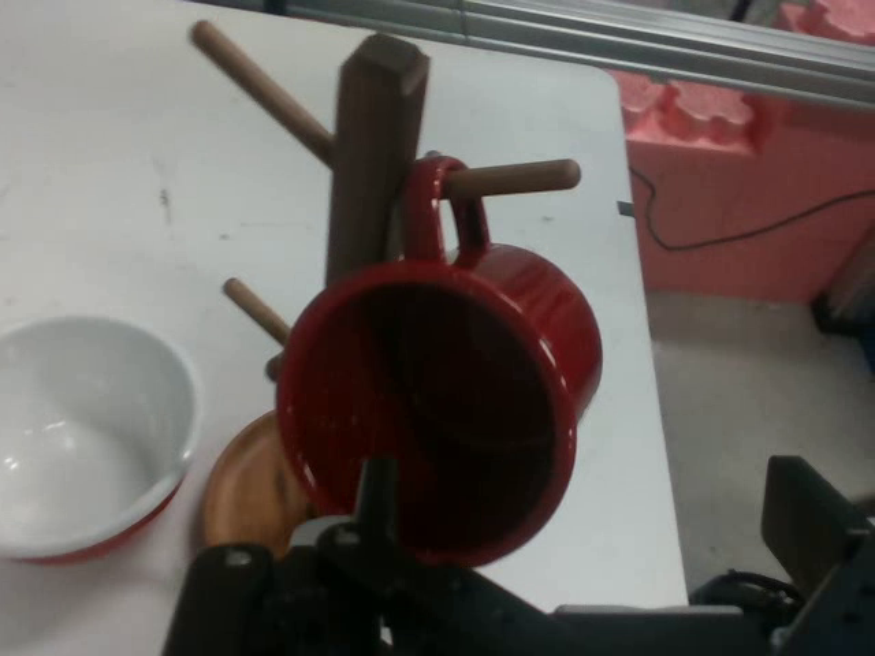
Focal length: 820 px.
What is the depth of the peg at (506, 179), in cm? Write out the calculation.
Actual size ≈ 4.4 cm
Opposite edges: (445, 184), (580, 173)
Size in the image = √((580 − 445)² + (184 − 173)²) = 135 px
Depth = focal length × actual size ÷ size in the image = 820 × 4.4 ÷ 135 = 26.7 cm
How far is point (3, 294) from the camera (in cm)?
57.4
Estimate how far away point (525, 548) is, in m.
0.51
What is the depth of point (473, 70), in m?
0.83
